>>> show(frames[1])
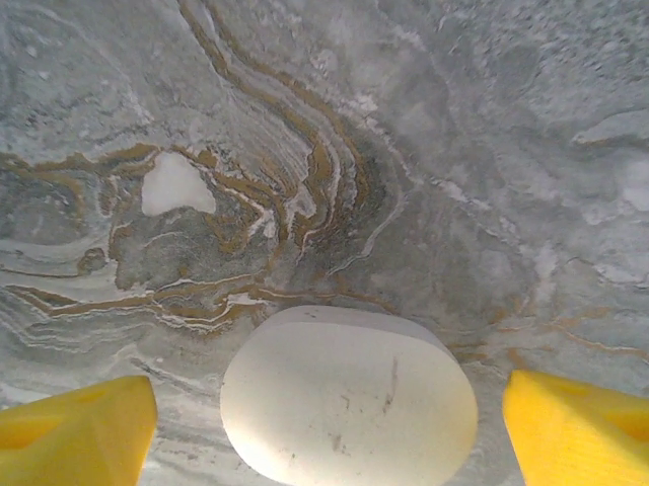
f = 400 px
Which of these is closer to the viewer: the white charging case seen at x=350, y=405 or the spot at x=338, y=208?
the white charging case seen at x=350, y=405
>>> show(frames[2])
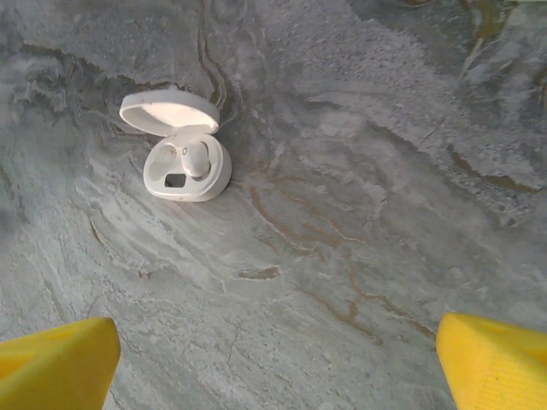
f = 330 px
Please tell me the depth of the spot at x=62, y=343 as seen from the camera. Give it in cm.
7.4 cm
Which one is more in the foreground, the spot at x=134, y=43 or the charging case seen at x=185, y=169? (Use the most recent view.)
the charging case seen at x=185, y=169
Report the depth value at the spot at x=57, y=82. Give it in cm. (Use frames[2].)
31.4 cm
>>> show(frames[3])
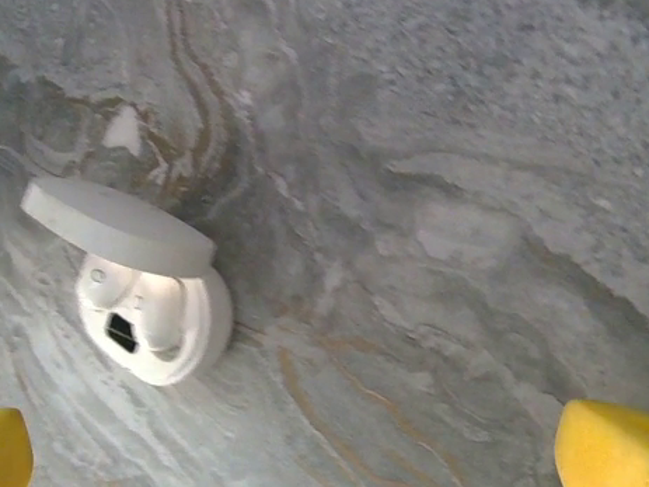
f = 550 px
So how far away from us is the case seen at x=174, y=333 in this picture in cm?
15.4 cm
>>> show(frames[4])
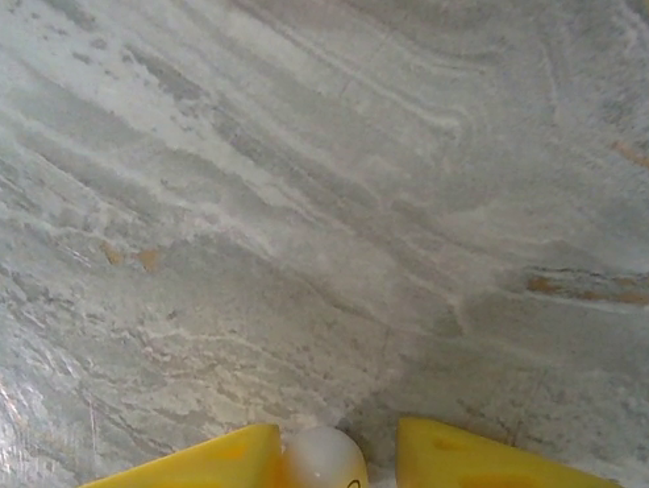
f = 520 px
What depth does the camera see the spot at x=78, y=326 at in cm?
10.5 cm
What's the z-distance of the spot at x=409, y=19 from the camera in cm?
6.9 cm
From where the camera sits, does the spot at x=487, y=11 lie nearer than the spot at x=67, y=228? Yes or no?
yes
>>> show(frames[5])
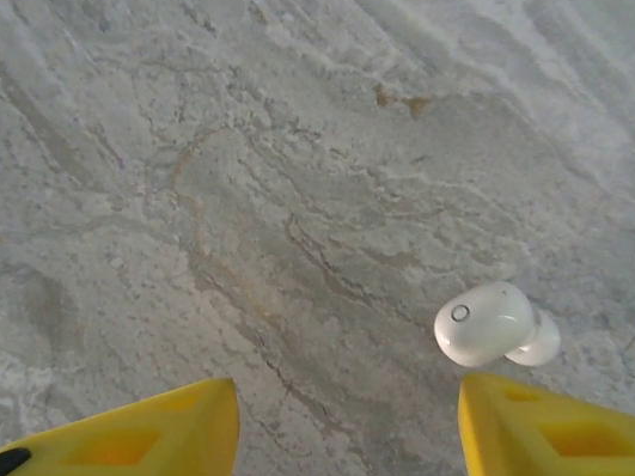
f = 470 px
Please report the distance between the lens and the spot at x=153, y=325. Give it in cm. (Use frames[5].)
12.3 cm
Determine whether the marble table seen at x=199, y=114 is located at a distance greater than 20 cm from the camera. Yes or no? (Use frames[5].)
no
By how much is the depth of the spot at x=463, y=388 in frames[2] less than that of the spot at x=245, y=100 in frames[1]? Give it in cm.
2.4 cm
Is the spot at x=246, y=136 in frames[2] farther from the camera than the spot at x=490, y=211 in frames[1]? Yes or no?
yes
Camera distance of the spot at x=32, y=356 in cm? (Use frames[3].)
21.8 cm
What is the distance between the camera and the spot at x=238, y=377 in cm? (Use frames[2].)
17.1 cm
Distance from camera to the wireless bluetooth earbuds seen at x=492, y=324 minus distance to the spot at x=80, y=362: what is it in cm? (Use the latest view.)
-2.8 cm
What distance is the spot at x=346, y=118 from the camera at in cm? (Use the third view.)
15.5 cm
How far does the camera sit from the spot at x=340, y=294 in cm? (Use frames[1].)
11.3 cm
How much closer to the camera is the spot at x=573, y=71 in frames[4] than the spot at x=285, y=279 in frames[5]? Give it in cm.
4.8 cm
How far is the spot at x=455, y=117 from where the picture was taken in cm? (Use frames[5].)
9.8 cm
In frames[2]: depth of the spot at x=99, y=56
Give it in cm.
29.5 cm
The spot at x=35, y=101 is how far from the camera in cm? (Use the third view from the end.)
23.3 cm
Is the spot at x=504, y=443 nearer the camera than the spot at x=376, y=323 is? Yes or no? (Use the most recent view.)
yes
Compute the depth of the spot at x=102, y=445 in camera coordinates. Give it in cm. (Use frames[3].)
19.3 cm
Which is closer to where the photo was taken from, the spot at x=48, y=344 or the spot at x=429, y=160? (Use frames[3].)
the spot at x=429, y=160
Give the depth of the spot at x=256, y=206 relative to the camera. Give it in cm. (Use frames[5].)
11.0 cm
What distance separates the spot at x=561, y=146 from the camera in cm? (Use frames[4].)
6.9 cm
